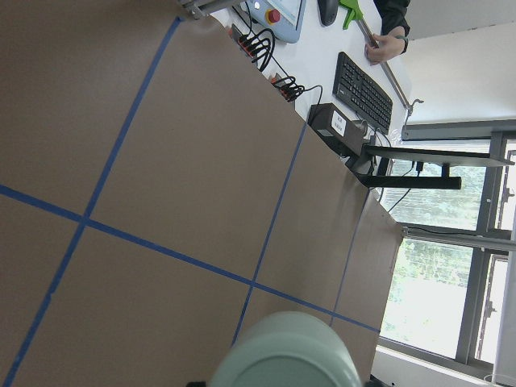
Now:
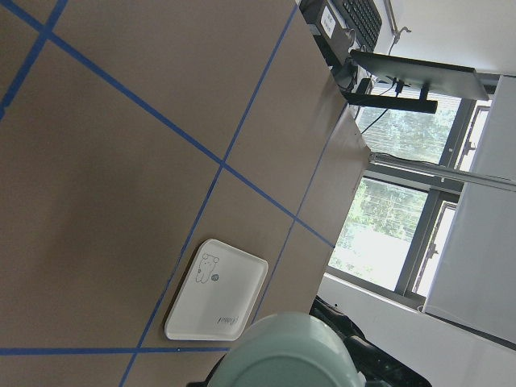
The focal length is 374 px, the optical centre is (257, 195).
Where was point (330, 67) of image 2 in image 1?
[346, 158]
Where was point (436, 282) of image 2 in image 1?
[501, 346]
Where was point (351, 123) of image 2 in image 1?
[376, 206]
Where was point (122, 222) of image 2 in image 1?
[162, 367]
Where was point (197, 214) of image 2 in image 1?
[234, 338]
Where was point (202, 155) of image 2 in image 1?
[232, 281]
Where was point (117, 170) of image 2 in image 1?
[153, 320]
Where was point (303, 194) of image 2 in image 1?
[338, 289]
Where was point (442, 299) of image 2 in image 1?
[510, 365]
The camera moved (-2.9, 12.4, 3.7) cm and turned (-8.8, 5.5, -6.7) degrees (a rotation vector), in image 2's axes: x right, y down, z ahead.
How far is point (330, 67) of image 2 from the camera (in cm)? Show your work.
Same point in image 1: (346, 158)
Lens distortion: small
Corrected for the turn = (346, 158) rotated by (8.8, -5.5, 6.7) degrees = (318, 109)
Parallax in y = 109 - 67 = 42 px
Pixels from centre = 109 - 195 = -86 px
Depth = (focal length * move down - pixels from centre * move ahead) / parallax = (374 * 12.4 - (-86) * 3.7) / 42 = (4637.6 - (-318.2)) / 42 = 4955.8 / 42 = 118.0 cm
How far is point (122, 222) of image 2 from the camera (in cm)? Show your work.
Same point in image 1: (162, 367)
Lens distortion: small
Corrected for the turn = (162, 367) rotated by (8.8, -5.5, 6.7) degrees = (113, 292)
Parallax in y = 292 - 222 = 70 px
Pixels from centre = 292 - 195 = 97 px
Depth = (focal length * move down - pixels from centre * move ahead) / parallax = (374 * 12.4 - 97 * 3.7) / 70 = (4637.6 - 358.9) / 70 = 4278.7 / 70 = 61.1 cm
